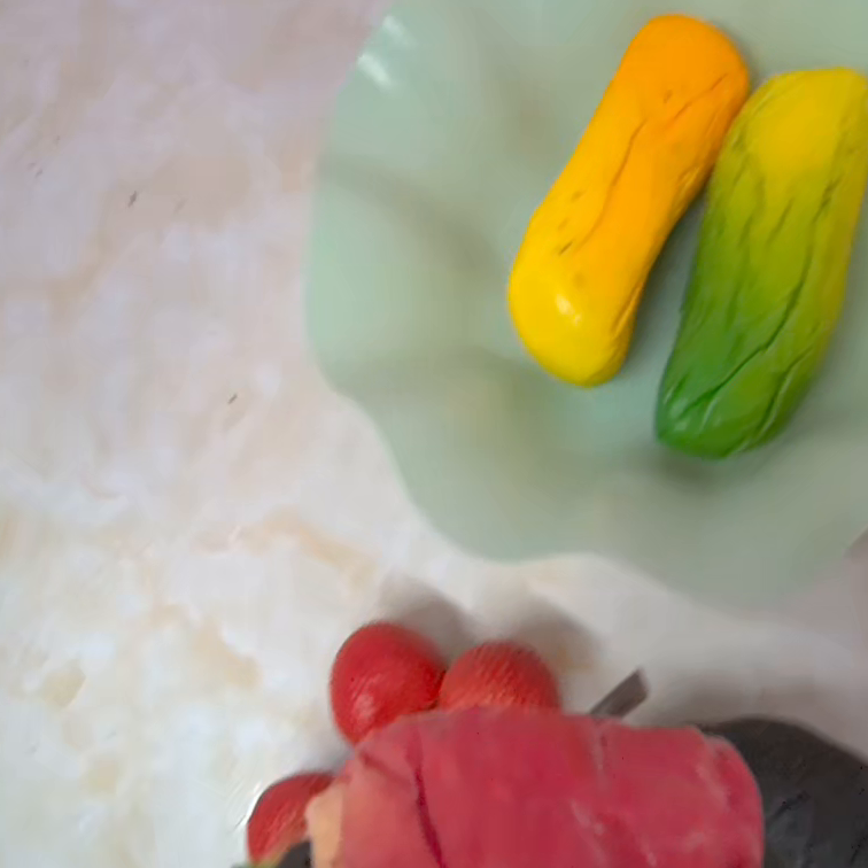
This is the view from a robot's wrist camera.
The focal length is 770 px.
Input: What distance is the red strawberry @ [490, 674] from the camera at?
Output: 22.5 cm
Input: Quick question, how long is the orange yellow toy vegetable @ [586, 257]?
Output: 11.7 cm
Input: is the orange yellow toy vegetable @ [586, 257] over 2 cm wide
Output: Yep
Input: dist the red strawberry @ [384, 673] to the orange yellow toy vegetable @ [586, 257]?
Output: 13.4 cm
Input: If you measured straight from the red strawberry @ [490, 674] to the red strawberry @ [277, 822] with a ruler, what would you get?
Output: 7.9 cm
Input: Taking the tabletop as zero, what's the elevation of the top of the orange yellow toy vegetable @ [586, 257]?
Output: 4.7 cm
